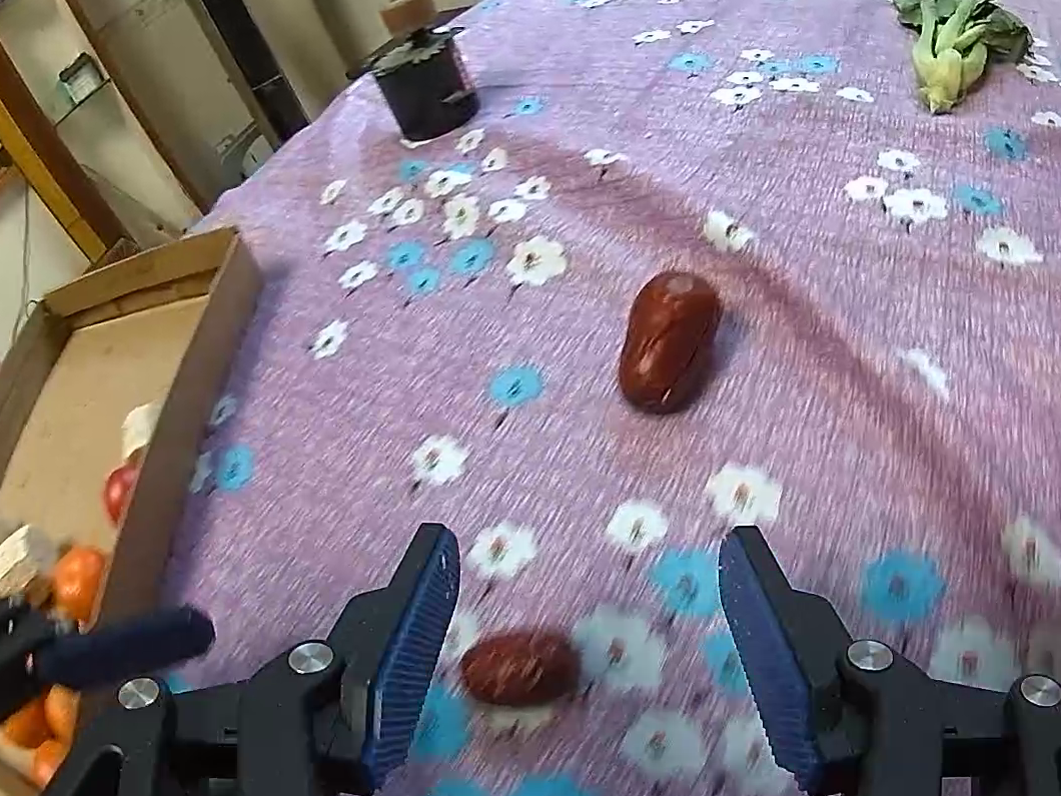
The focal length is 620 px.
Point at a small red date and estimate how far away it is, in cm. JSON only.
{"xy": [519, 669], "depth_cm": 14.2}
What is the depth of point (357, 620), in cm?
8.6
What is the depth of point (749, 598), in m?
0.100
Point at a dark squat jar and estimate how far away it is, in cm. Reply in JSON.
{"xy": [424, 86], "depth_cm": 33.9}
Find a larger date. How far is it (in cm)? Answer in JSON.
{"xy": [667, 341], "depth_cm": 18.5}
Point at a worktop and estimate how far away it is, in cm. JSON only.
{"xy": [919, 311], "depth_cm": 19.1}
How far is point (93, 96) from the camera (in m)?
1.319
